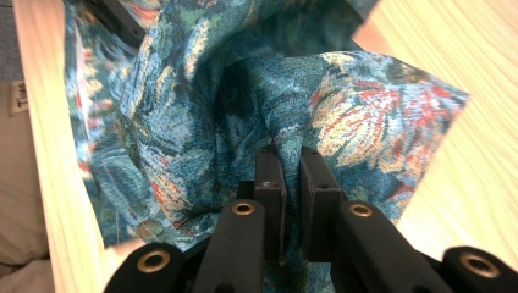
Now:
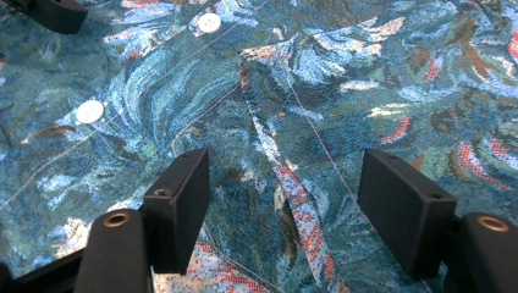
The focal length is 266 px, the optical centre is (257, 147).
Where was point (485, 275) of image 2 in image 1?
on the gripper
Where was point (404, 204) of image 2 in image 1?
on the gripper
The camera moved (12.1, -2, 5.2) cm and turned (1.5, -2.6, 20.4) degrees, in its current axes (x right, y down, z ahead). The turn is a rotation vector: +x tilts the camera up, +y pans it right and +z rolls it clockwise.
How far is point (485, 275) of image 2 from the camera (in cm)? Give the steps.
Match in image 1: it moves with the camera, so can't triangulate
Depth by eye ≈ 4.9 cm
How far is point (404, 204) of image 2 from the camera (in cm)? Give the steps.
Match in image 1: it moves with the camera, so can't triangulate
Depth by eye ≈ 7.0 cm
